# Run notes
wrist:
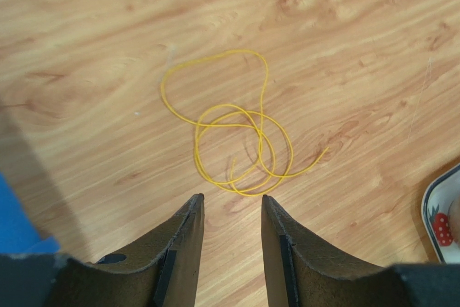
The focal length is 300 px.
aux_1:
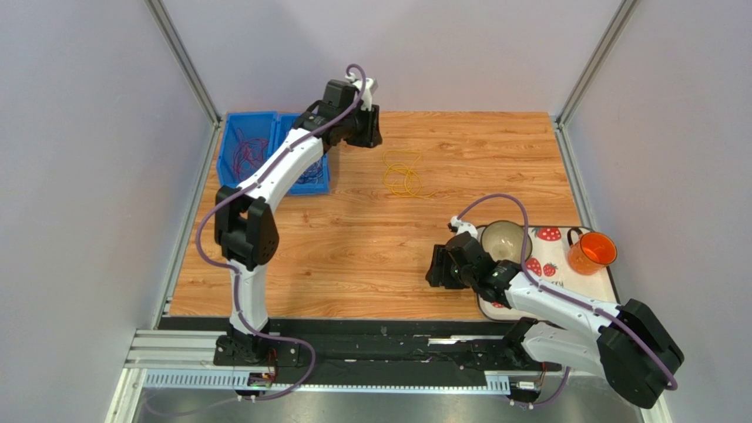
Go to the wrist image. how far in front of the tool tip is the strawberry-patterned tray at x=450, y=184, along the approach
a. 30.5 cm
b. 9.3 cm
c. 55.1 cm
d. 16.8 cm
d. 16.8 cm
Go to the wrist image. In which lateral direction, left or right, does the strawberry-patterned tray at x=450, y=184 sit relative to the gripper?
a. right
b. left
a. right
